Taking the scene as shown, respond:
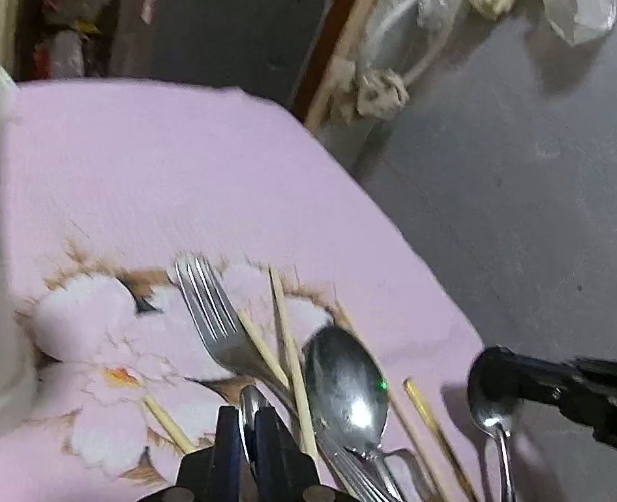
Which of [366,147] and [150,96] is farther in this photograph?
[366,147]

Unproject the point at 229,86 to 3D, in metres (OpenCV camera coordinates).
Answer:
(-0.218, -0.504, 1.129)

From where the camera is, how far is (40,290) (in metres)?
0.164

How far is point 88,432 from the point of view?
5.02 inches

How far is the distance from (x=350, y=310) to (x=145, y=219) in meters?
0.141

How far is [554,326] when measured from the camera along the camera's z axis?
601 mm

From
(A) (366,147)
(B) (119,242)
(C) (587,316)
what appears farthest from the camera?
(A) (366,147)

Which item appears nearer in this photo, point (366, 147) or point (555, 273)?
point (555, 273)

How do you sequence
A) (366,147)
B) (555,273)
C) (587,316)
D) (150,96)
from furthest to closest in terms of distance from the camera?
1. (366,147)
2. (555,273)
3. (587,316)
4. (150,96)

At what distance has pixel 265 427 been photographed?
0.330 ft

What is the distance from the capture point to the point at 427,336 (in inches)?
10.40

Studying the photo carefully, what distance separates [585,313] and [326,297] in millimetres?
551

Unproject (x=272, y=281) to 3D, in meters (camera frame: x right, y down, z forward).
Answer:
(-0.021, 0.019, 0.242)

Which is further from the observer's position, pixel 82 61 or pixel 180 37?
pixel 82 61

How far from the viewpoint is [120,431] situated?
0.436 feet

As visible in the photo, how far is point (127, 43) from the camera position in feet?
3.563

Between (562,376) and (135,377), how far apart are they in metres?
0.206

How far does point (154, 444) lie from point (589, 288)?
2.211 feet

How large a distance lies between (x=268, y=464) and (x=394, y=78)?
2.635ft

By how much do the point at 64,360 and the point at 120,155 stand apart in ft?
0.578

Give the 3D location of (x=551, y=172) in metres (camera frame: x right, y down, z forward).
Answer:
(0.428, -0.153, 0.603)

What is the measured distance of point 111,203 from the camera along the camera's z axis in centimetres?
23.2

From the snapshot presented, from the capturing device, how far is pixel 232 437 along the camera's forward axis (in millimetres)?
97
